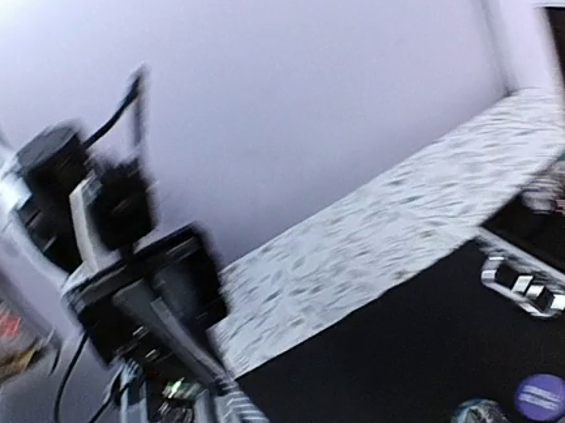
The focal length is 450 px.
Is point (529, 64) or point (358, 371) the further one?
point (529, 64)

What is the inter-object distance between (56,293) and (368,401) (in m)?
0.59

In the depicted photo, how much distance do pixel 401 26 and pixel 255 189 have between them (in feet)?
1.27

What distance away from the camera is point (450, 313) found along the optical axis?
0.45 metres

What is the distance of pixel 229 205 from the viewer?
0.76 metres

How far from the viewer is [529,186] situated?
48.4 centimetres

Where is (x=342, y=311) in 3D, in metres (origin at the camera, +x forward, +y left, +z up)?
(0.530, -0.072, -0.122)

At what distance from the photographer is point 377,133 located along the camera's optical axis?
788 mm

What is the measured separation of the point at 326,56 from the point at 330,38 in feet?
0.10

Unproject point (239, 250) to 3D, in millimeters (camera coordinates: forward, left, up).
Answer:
(802, 78, -69)

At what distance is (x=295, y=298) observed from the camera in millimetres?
590

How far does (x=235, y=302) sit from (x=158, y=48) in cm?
39.9

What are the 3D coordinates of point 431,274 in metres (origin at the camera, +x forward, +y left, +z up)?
(0.505, -0.176, -0.076)

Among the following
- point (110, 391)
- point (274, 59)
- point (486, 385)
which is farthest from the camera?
point (274, 59)

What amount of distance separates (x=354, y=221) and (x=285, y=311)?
18.0cm

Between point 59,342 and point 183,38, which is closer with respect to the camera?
point 183,38

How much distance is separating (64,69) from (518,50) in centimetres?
78.2

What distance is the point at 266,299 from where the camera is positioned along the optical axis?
2.023 ft

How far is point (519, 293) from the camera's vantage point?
411mm

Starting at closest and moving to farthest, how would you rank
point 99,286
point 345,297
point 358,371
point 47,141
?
point 99,286 < point 47,141 < point 358,371 < point 345,297

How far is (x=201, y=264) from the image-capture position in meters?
0.28

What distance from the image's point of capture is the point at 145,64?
25.14 inches

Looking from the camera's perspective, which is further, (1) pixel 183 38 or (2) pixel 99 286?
(1) pixel 183 38
